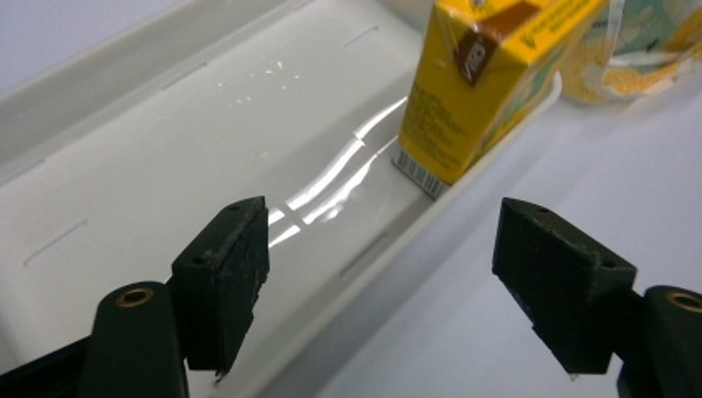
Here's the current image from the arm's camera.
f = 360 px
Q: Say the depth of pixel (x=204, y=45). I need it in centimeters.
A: 25.2 cm.
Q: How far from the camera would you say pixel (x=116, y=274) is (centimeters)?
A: 19.1 cm.
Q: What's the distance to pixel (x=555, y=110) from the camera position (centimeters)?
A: 24.8 cm.
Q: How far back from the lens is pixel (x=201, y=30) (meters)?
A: 0.243 m.
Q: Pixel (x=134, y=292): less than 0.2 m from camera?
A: Yep.
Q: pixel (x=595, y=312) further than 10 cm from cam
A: Nope.
